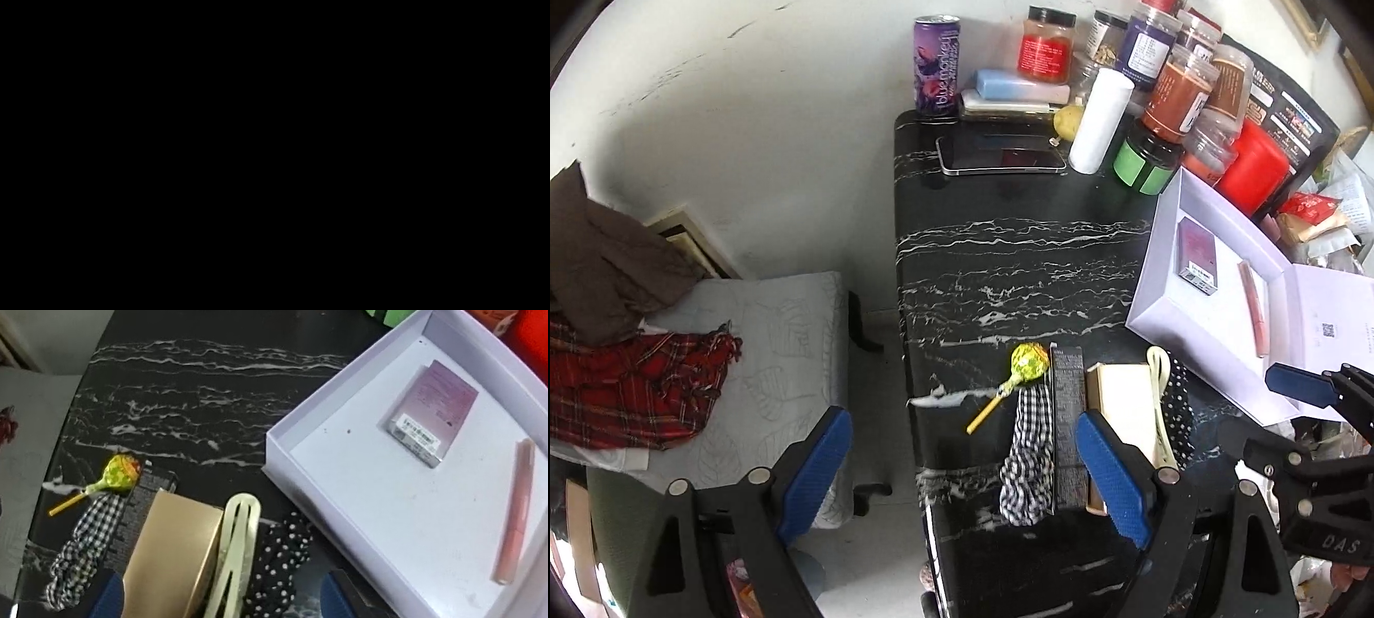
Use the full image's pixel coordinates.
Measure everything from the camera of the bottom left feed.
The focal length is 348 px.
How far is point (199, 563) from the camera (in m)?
0.193
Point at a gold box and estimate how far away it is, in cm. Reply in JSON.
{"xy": [167, 575], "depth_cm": 19.3}
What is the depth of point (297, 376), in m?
0.276
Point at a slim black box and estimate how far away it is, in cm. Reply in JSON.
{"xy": [139, 524], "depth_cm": 22.6}
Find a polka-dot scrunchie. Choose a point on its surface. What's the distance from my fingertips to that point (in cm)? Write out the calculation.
Where the fingertips would meet: at (225, 576), depth ≈ 12.9 cm
Polka-dot scrunchie: at (275, 586), depth ≈ 19.8 cm
Ahead = object depth − fingertip depth = 19.8 − 12.9 = 6.9 cm
Right of the fingertips ≈ 3.0 cm
Down from the fingertips ≈ 2.6 cm
Total distance = √(ahead² + right² + down²) = √(6.9² + 3.0² + 2.6²) = 8.0 cm
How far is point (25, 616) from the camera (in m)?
0.230
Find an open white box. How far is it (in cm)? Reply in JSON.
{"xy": [369, 502], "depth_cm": 22.9}
